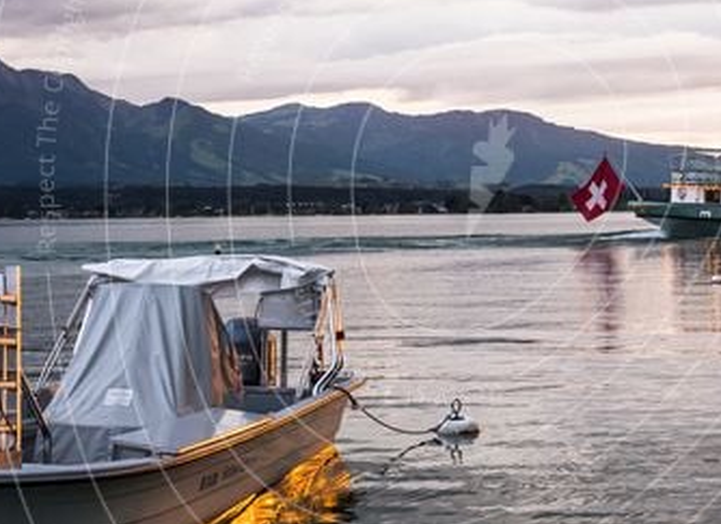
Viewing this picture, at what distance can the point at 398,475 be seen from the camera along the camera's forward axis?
28.3 m

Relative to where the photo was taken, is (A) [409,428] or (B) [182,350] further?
(A) [409,428]

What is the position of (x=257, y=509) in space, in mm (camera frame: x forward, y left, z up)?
(25377, 1747, -4277)

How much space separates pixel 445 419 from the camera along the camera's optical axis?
33.1 m

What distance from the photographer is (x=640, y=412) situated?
3560cm

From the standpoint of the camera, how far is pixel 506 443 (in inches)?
1246

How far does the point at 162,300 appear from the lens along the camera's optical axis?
24139 millimetres

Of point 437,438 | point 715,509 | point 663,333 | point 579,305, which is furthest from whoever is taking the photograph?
point 579,305

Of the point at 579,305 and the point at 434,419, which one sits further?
the point at 579,305

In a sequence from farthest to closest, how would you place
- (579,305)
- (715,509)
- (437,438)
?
(579,305) → (437,438) → (715,509)

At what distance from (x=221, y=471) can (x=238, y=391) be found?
3488 millimetres

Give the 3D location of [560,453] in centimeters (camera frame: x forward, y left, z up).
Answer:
(3012, -416, -401)

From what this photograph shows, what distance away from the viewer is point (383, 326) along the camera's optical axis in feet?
209

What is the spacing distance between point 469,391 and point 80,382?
1838 centimetres

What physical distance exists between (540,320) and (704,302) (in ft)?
38.6

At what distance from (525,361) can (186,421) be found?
2620 cm

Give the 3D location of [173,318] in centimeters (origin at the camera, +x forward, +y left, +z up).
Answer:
(2405, 302, -91)

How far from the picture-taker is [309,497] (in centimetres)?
2646

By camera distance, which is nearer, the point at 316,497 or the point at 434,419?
the point at 316,497

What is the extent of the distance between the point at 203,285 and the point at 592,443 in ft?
35.0

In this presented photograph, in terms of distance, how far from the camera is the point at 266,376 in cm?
3226

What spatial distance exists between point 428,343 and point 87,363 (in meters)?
31.6

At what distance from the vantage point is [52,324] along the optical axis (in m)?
67.0
